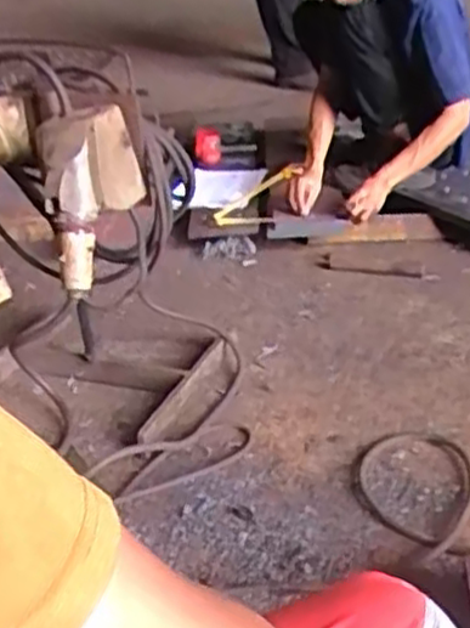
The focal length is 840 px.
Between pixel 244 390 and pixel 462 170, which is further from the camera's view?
pixel 462 170

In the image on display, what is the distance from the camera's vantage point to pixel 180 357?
169.9 cm

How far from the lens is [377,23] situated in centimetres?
208.9

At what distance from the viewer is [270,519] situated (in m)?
1.194

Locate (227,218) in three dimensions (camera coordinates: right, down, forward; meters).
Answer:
(-0.017, -0.241, 2.161)

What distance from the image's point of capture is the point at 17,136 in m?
1.390

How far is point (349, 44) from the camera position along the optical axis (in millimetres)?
2152

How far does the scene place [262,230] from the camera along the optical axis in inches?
83.97

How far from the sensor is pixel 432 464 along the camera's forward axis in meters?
1.311

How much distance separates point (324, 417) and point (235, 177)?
107.5cm

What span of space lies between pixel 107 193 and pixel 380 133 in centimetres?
113.3

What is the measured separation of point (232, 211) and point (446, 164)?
0.620 metres

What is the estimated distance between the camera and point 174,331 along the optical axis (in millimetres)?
1744

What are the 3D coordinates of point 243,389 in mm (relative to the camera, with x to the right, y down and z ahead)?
(16, 140, 1551)

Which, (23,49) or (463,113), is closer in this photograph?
(23,49)

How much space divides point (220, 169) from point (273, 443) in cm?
127.3

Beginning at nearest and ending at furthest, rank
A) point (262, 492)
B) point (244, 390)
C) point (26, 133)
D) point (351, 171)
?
1. point (262, 492)
2. point (26, 133)
3. point (244, 390)
4. point (351, 171)

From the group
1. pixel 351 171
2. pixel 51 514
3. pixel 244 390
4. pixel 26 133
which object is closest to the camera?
pixel 51 514

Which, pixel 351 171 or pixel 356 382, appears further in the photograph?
pixel 351 171

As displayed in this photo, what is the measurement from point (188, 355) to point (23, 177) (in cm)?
45.4

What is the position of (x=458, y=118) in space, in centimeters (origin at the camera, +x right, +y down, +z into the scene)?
(53.0, -46.1, 200.2)

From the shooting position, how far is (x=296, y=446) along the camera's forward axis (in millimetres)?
1380

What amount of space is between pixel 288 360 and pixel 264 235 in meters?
0.570
